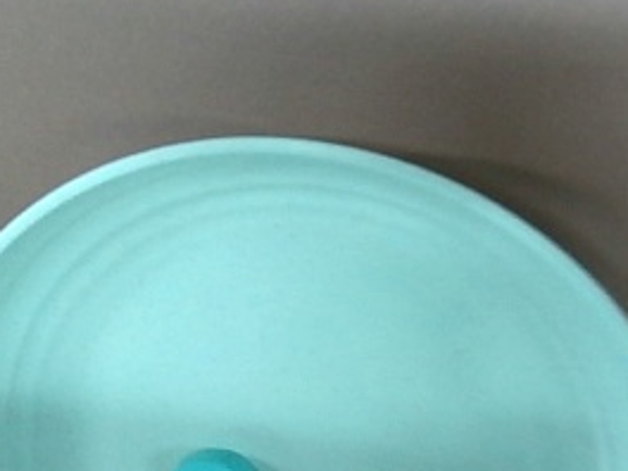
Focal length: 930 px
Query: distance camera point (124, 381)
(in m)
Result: Looking through the camera, point (124, 381) is about 0.241 m away.
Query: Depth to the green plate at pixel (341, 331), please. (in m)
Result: The green plate at pixel (341, 331) has a depth from the camera of 0.224 m.
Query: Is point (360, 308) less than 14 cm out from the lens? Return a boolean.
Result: False
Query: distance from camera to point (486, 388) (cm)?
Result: Point (486, 388) is at a depth of 21.9 cm.
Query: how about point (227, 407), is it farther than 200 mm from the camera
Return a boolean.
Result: True
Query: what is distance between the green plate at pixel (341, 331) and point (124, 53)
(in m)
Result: The Euclidean distance from the green plate at pixel (341, 331) to point (124, 53) measures 0.081 m.
